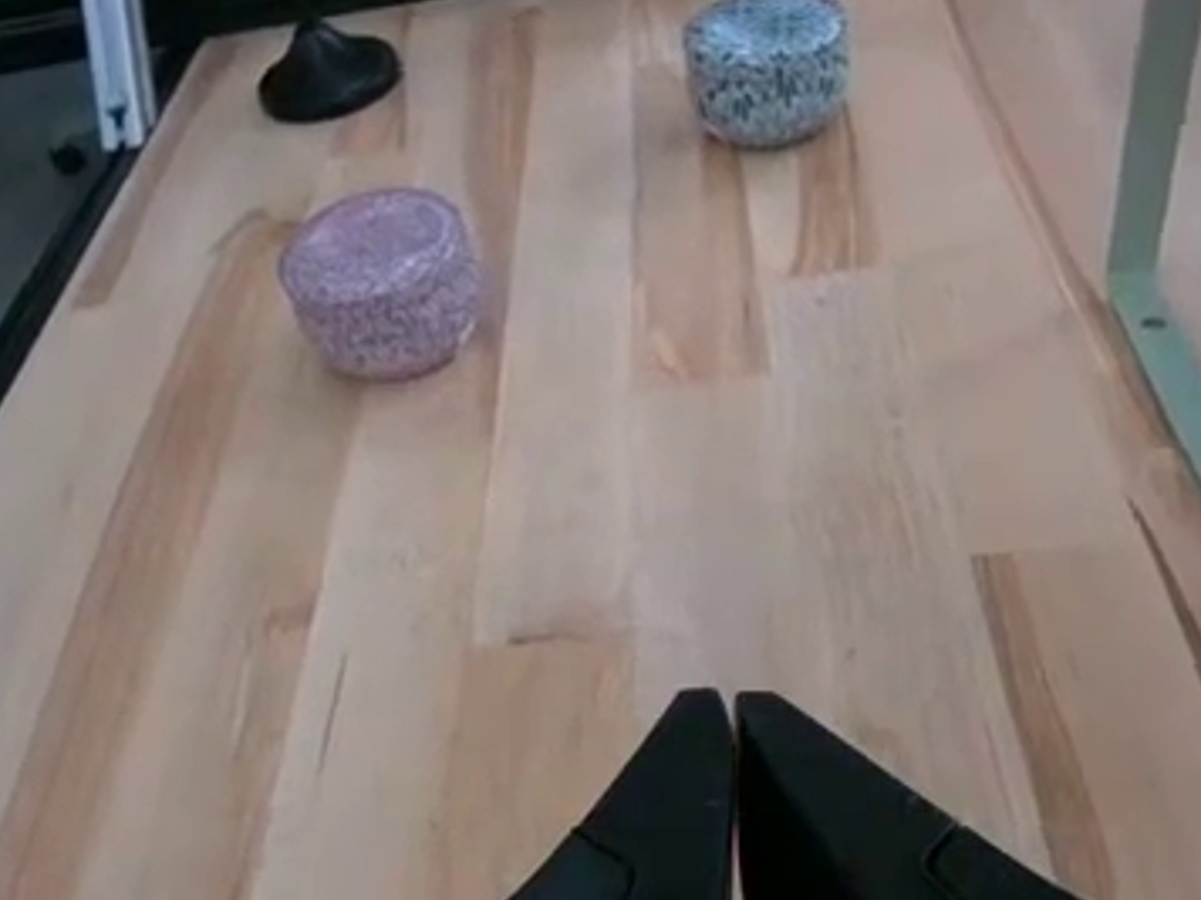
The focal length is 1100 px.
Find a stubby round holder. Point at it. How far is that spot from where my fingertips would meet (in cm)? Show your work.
Where the fingertips would meet: pixel (754, 752), depth ≈ 10.9 cm
Stubby round holder: pixel (767, 48), depth ≈ 39.5 cm
Ahead = object depth - fingertip depth = 39.5 - 10.9 = 28.6 cm
Right of the fingertips ≈ 3.3 cm
Down from the fingertips ≈ -20.5 cm
Total distance = √(ahead² + right² + down²) = √(28.6² + 3.3² + (-20.5)²) = 35.3 cm
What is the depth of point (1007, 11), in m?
0.467
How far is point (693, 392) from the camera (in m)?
0.340
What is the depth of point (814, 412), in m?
0.325
